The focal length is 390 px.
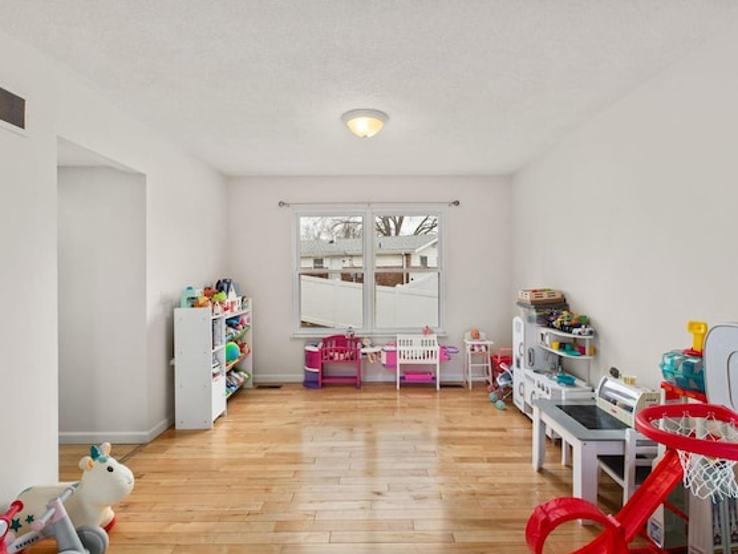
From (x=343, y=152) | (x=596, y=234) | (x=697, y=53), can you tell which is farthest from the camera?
(x=343, y=152)

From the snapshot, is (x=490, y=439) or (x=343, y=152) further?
(x=343, y=152)

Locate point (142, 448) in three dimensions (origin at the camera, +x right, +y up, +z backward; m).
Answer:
(-1.77, -1.34, -3.07)

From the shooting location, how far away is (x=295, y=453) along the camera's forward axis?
9.67ft

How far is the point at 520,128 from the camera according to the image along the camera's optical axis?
320 cm

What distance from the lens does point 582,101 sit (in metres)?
2.68

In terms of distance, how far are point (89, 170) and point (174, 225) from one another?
0.73 meters

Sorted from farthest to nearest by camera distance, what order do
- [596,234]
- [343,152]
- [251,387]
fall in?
[251,387] → [343,152] → [596,234]

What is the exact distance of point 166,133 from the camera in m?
3.34

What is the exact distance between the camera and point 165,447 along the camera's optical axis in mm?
3089

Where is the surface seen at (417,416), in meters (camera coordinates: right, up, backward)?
(0.46, -1.31, -3.66)

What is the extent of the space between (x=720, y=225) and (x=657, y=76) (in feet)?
3.29

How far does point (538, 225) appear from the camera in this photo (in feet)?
13.3

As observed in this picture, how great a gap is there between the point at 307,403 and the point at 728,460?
11.1ft

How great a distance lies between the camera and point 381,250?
15.9ft

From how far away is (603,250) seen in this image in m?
2.89

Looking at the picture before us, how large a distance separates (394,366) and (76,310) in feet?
10.4

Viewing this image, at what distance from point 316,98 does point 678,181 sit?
2.25 metres

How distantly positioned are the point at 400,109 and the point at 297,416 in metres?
2.83

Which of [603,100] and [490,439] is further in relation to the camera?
[490,439]

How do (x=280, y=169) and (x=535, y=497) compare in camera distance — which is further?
(x=280, y=169)

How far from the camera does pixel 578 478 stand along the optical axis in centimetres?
215

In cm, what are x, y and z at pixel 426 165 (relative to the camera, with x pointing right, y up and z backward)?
(64, 124, -429)
